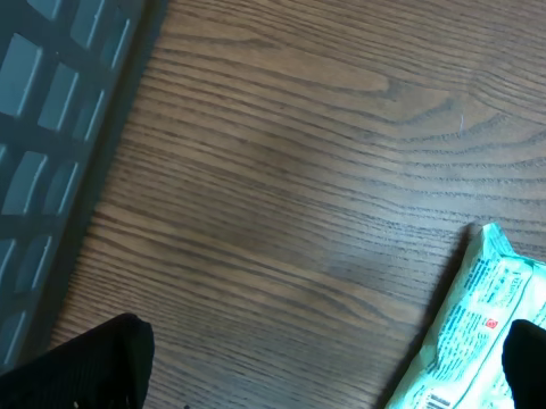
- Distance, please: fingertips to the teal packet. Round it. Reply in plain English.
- My estimate: 0.13 meters.
